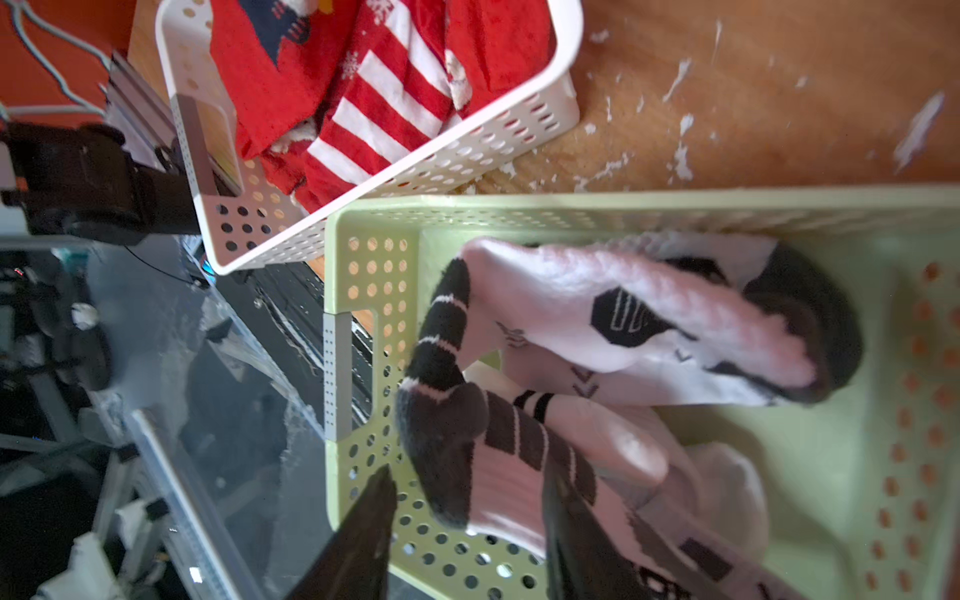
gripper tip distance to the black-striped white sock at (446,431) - 2 centimetres
